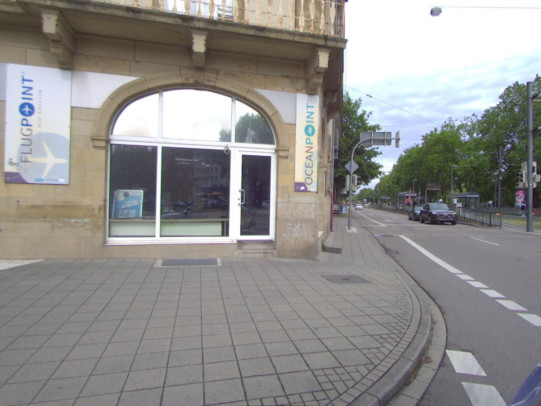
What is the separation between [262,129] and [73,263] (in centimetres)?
470

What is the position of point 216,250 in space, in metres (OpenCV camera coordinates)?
(-1.20, 1.00, 7.46)

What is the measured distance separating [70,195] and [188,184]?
5746mm

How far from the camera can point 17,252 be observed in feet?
21.8

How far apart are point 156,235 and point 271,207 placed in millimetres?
2632

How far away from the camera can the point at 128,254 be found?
7.06 meters

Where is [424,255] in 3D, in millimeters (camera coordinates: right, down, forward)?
(4836, 1574, 10412)

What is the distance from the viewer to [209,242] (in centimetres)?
750

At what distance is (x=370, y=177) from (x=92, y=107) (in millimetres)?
34174

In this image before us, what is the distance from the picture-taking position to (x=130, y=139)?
728cm

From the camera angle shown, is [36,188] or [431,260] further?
[431,260]

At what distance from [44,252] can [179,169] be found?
6.26 m

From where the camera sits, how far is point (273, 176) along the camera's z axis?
26.1 ft

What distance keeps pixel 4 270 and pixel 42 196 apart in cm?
153

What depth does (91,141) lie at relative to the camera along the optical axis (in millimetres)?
6896

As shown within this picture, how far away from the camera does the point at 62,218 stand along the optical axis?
267 inches

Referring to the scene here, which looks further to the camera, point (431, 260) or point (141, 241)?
point (431, 260)

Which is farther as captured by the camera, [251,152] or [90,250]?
[251,152]

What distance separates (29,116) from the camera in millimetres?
6648

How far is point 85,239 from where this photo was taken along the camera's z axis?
6890 millimetres

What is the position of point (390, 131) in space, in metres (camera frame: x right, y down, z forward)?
(6.90, -3.94, 19.10)
